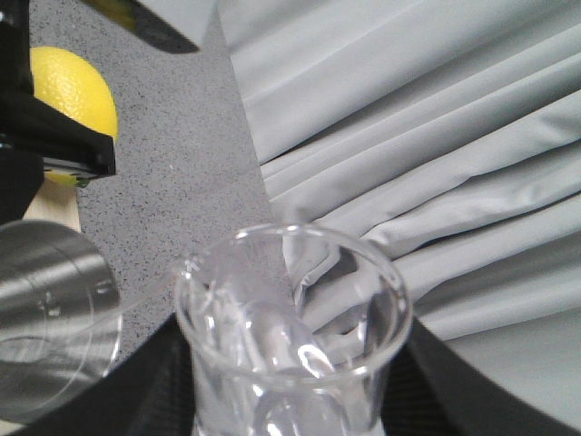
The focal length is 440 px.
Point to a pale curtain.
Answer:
[436,136]

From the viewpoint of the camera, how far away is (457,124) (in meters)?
0.513

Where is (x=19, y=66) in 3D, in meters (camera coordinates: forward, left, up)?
(0.145, 0.089, 0.046)

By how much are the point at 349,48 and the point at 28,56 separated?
1.661ft

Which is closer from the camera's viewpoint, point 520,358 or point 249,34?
point 520,358

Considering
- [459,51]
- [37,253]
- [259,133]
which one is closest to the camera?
[37,253]

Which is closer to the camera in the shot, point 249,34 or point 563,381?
point 563,381

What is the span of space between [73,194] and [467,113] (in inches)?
16.21

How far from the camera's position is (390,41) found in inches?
22.58

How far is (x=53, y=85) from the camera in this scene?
25.4cm

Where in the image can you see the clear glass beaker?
[290,336]

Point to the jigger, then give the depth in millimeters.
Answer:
(45, 318), 115 millimeters

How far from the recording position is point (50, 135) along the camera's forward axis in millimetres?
168

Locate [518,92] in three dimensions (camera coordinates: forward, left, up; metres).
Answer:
(0.486, -0.244, 0.126)

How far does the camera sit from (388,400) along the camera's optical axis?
102 mm

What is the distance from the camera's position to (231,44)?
0.708 meters

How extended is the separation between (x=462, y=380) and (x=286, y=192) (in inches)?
21.34

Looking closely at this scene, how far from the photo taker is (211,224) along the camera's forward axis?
0.480 m

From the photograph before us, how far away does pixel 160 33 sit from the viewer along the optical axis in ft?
0.440

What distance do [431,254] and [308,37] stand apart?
36.7 cm
